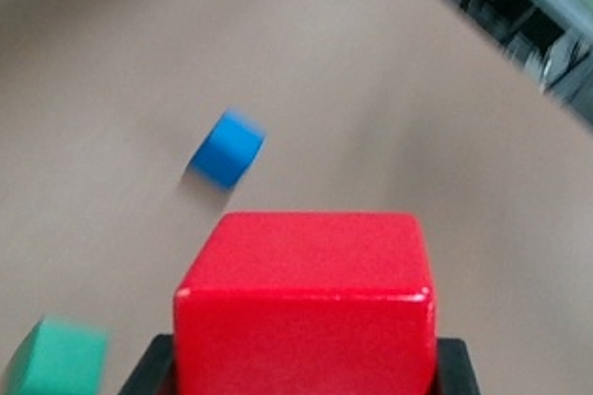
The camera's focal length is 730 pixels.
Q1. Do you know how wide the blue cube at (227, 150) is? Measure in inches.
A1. My estimate is 2.0 in.

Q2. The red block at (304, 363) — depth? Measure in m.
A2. Maybe 0.141 m.

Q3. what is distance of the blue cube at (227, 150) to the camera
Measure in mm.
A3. Roughly 728 mm from the viewpoint.

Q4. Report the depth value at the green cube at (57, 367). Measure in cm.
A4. The camera is 49.6 cm from the green cube at (57, 367).

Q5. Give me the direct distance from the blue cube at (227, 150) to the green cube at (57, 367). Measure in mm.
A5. Estimated: 278 mm.

